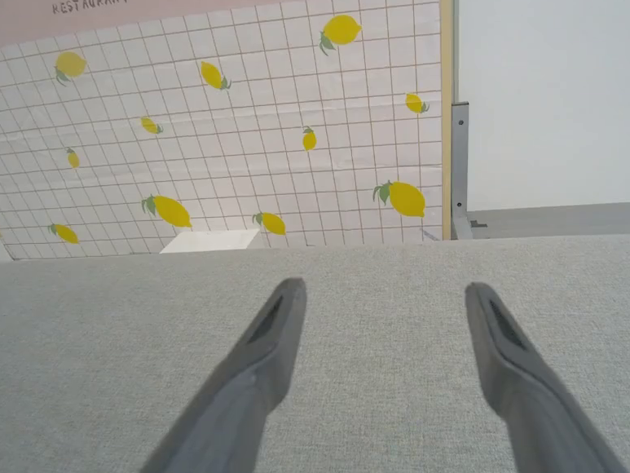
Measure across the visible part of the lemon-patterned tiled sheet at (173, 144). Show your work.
True size ≈ 49.4 cm
Endpoints: (168, 18), (177, 232)
Size in the image = √((177 - 168)² + (232 - 18)²) = 214 px
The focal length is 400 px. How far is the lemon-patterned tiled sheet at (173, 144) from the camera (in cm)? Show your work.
Depth = focal length · true size / size in the image = 400 · 49.4 / 214 = 92.3 cm
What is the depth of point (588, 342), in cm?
28.0
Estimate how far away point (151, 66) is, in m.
0.830
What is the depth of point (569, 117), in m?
0.958
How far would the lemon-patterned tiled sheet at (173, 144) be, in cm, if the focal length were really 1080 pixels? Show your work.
Depth = focal length · true size / size in the image = 1080 · 49.4 / 214 = 249.3 cm
